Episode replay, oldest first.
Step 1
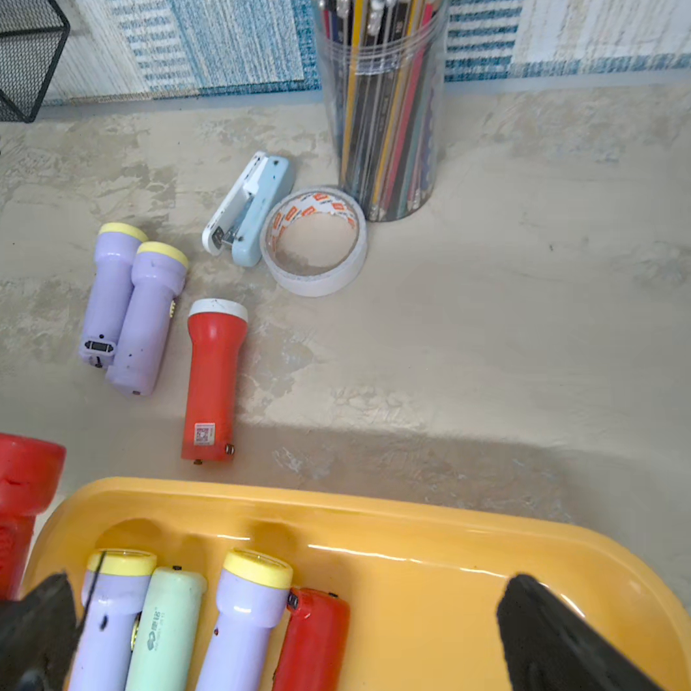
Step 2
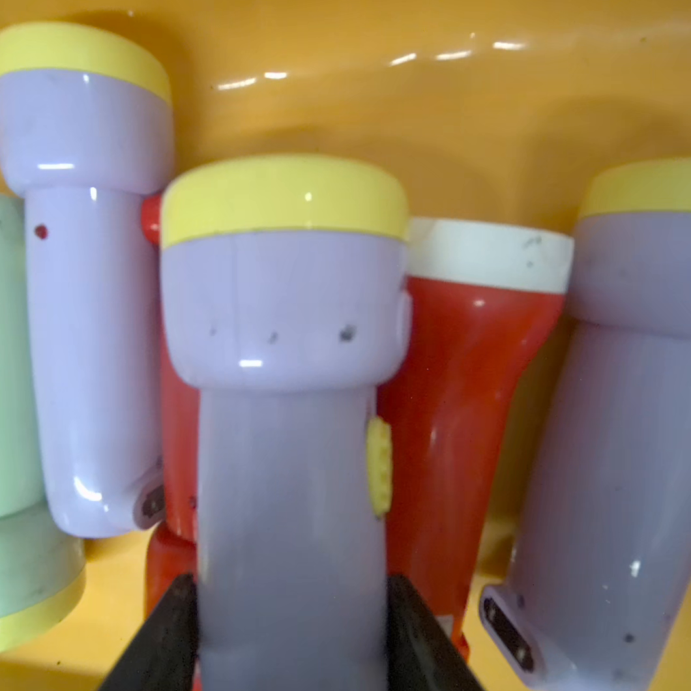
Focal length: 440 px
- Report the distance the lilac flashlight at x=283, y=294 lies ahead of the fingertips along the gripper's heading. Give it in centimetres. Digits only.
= 0.6
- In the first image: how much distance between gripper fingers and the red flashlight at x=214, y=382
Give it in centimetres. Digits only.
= 25.2
